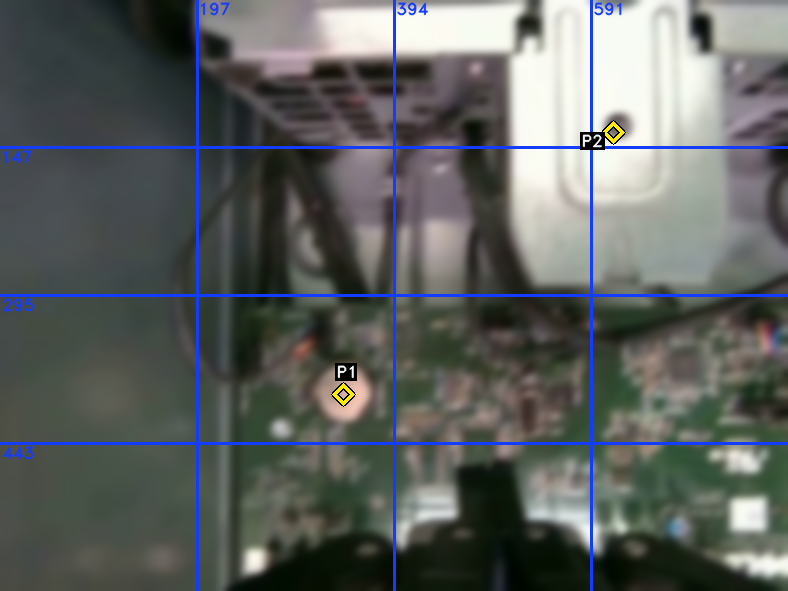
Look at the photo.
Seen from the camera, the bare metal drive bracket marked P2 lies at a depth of 129 millimetres.
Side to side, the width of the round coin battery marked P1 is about 22 millimetres.
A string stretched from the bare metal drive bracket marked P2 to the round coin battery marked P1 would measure 130 millimetres.
